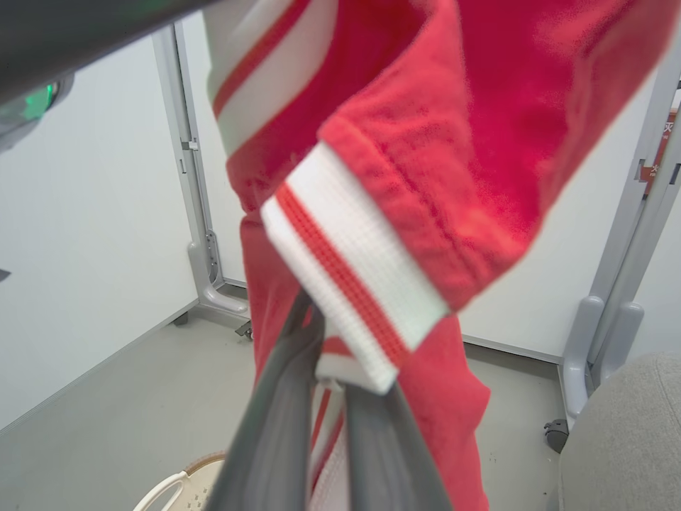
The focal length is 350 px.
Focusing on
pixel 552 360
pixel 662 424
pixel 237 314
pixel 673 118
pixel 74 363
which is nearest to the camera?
pixel 662 424

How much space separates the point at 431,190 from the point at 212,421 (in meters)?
0.793

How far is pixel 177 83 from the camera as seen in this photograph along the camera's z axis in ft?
2.745

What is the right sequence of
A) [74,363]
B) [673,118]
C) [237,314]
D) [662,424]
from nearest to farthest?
1. [662,424]
2. [673,118]
3. [74,363]
4. [237,314]

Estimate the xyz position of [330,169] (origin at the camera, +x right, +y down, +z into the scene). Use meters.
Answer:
(-0.002, -0.017, 0.067)

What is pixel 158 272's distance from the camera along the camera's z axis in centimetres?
84.0

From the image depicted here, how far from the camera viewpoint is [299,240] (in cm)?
6.7

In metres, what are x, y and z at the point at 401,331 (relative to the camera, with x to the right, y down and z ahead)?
(0.012, 0.015, 0.070)

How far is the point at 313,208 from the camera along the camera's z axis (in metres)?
0.067

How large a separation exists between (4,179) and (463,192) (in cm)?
73.6

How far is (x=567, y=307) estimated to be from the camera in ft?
2.431

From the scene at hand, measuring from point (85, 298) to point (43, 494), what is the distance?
36.0 cm

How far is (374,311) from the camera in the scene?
0.225ft

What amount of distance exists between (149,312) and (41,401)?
0.275m

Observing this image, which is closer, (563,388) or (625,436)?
(625,436)

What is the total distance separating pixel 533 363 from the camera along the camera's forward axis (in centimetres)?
87.1

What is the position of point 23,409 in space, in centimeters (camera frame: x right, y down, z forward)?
(-60.1, 29.4, 59.8)

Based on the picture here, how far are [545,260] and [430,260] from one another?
0.764 metres

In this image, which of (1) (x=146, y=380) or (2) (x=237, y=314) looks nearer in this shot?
(1) (x=146, y=380)

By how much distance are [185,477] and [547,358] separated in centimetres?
75.0

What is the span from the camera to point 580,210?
2.189 ft

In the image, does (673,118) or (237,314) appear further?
(237,314)

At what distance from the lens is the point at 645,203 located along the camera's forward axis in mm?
631
